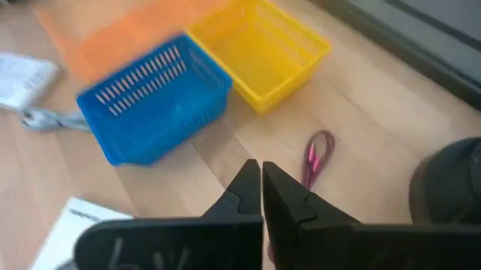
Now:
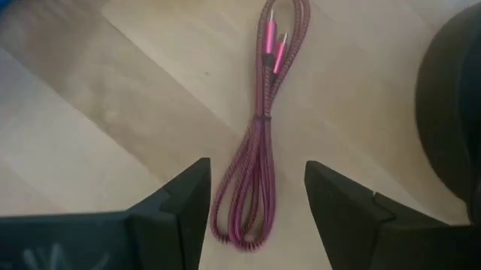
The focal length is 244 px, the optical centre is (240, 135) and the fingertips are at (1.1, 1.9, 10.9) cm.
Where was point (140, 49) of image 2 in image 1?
[247, 151]
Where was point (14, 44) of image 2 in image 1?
[196, 143]
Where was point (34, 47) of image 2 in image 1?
[204, 146]
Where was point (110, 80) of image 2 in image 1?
[231, 163]
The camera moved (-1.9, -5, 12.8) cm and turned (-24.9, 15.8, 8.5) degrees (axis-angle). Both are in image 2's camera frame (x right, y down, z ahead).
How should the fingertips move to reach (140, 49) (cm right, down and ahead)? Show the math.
Same point in image 1: (247, 151)
Lens distortion: small
Corrected for the turn = (247, 151) rotated by (24.9, -15.8, -8.5) degrees = (170, 43)
Parallax in x = 170 − 140 = 30 px
Pixels from centre = 170 − 240 = -70 px
Depth = (focal length × move right − pixels from centre × move ahead) / parallax = (244 × (-1.9) − (-70) × 12.8) / 30 = (-463.6 − (-896)) / 30 = 432.4 / 30 = 14.4 cm
Right of the camera = (x − centre x) × depth / focal length = (140 − 240) × 14.4 / 244 = -5.9 cm
Down from the camera = (y − centre y) × depth / focal length = (49 − 135) × 14.4 / 244 = -5.1 cm
Offset = (right, down, depth) − fingertips = (-5.9, -5.1, 14.4) − (1.1, 1.9, 10.9) = (-7.0, -7.0, 3.5) cm
Is that point where the fingertips would close? no
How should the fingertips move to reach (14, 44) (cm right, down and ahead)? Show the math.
Same point in image 1: (196, 143)
Lens distortion: small
Corrected for the turn = (196, 143) rotated by (24.9, -15.8, -8.5) degrees = (106, 40)
Parallax in x = 106 − 14 = 92 px
Pixels from centre = 106 − 240 = -134 px
Depth = (focal length × move right − pixels from centre × move ahead) / parallax = (244 × (-1.9) − (-134) × 12.8) / 92 = (-463.6 − (-1715.2)) / 92 = 1251.6 / 92 = 13.6 cm
Right of the camera = (x − centre x) × depth / focal length = (14 − 240) × 13.6 / 244 = -12.6 cm
Down from the camera = (y − centre y) × depth / focal length = (44 − 135) × 13.6 / 244 = -5.1 cm
Offset = (right, down, depth) − fingertips = (-12.6, -5.1, 13.6) − (1.1, 1.9, 10.9) = (-13.7, -7.0, 2.7) cm
Is that point where the fingertips would close? no
